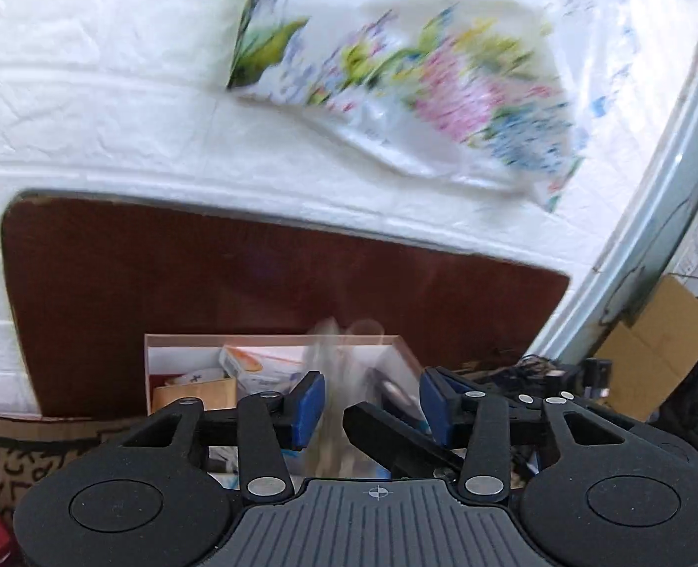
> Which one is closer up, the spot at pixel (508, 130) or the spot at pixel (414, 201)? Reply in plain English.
The closer one is the spot at pixel (508, 130).
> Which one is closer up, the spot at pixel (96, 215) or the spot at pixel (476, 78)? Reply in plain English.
The closer one is the spot at pixel (96, 215).
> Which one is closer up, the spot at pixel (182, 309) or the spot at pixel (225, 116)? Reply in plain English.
The closer one is the spot at pixel (225, 116).
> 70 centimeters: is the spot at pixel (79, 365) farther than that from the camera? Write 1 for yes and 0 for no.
0
